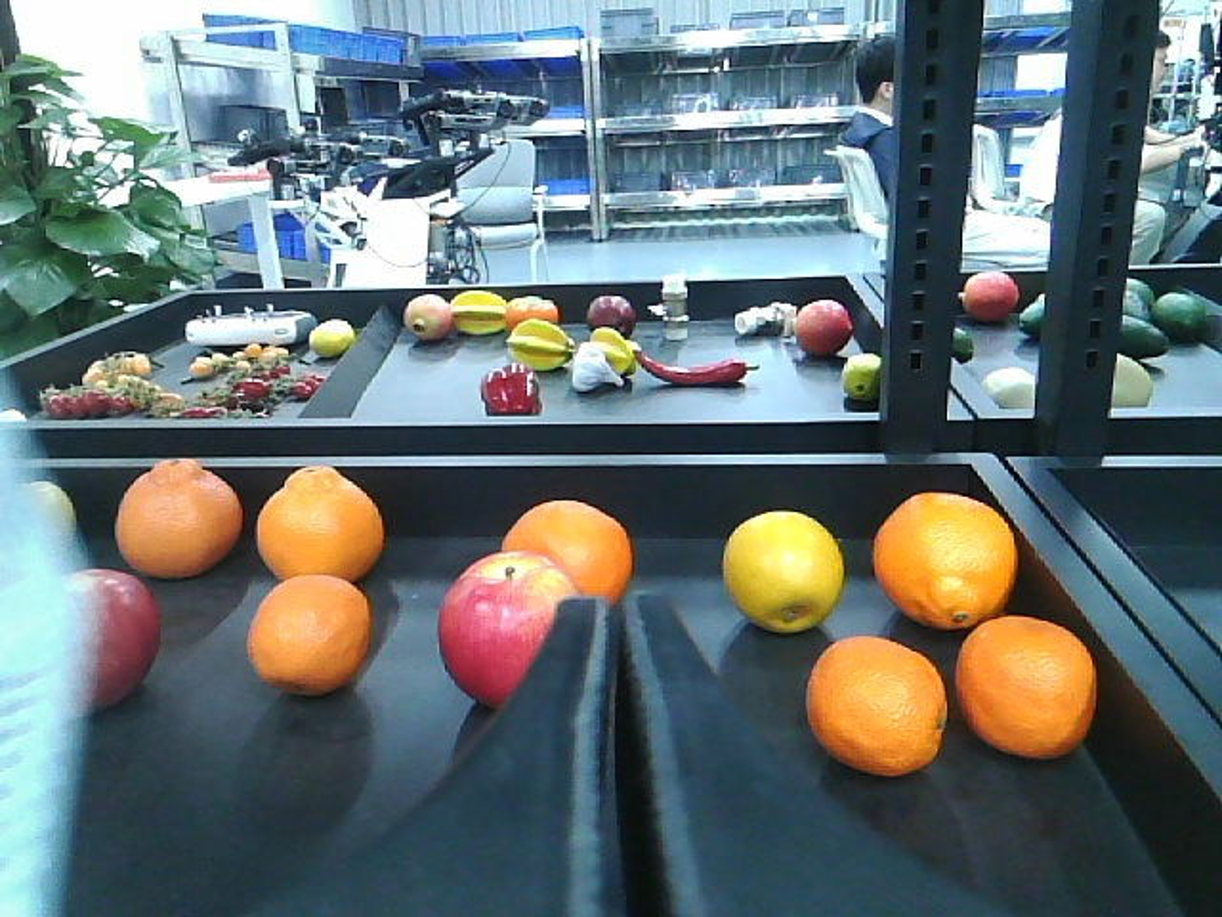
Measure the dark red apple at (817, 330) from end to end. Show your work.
Physical size ≈ 7.6 cm
Endpoints: (797, 341), (848, 315)
Apparent size = √((848 - 797)² + (341 - 315)²) = 57 px
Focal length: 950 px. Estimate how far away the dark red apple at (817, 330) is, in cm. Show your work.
Depth = focal length × physical size / apparent size = 950 × 7.6 / 57 = 126.7 cm
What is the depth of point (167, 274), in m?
2.472
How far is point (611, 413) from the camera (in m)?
1.149
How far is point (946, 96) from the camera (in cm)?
71.4
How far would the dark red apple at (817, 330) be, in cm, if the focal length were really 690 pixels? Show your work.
Depth = focal length × physical size / apparent size = 690 × 7.6 / 57 = 92.0 cm
